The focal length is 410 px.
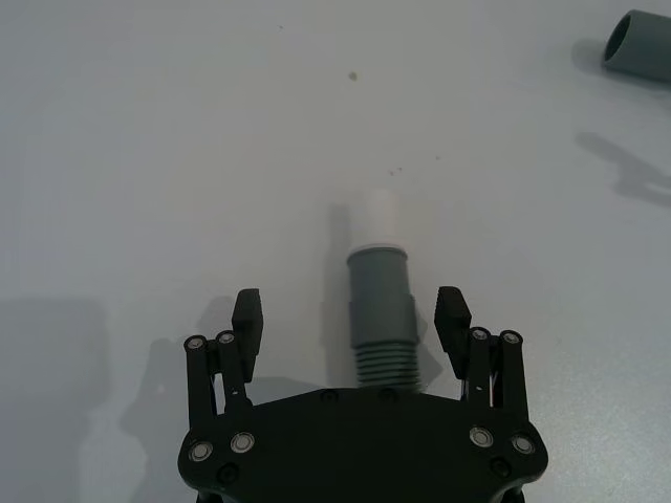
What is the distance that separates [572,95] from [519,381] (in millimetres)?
187

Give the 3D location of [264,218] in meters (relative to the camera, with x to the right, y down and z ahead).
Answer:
(-0.038, -0.014, 0.215)

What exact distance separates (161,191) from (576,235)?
0.213 meters

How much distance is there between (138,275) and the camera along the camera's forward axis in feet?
0.660

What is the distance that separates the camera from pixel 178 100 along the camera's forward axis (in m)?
0.243

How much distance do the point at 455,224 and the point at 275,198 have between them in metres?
0.094

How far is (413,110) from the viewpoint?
0.770 feet

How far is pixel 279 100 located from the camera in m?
0.243

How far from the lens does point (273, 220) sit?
21.5cm

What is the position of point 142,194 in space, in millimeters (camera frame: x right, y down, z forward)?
(-104, -27, 220)

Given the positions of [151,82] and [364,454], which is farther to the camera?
[151,82]

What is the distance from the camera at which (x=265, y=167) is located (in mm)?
228

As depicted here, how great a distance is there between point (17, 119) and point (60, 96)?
2.5cm

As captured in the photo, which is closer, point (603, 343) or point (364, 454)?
point (364, 454)

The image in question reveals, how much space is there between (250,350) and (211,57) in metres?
0.193

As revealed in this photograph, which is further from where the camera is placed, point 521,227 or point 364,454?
point 521,227

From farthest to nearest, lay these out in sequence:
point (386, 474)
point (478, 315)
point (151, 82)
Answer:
point (151, 82) > point (478, 315) > point (386, 474)

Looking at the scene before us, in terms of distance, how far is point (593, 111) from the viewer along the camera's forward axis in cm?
23.2

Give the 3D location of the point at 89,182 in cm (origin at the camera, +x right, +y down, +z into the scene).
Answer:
(-13.3, -3.3, 22.0)

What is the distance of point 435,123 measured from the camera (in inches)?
9.11

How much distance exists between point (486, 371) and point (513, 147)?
14.2 cm

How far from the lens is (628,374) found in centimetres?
16.9

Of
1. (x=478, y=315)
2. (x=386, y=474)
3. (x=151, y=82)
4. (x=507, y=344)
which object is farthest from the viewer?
(x=151, y=82)
